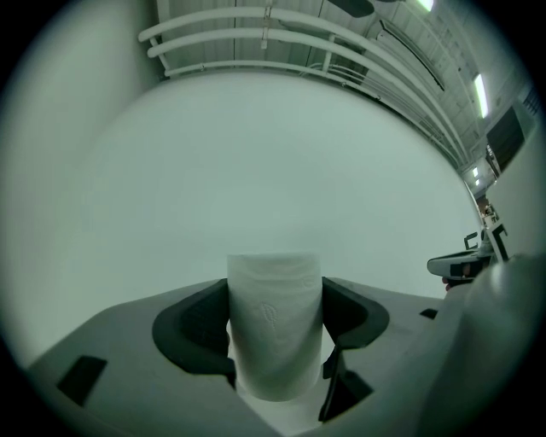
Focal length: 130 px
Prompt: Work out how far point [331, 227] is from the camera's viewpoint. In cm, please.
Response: 21.6 cm

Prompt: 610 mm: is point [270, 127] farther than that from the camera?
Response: nope

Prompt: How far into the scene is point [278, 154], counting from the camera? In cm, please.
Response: 27.0 cm

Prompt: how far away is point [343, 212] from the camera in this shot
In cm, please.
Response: 23.1 cm

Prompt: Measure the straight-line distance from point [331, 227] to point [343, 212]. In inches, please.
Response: 1.8 in

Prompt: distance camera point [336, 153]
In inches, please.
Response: 11.8 in

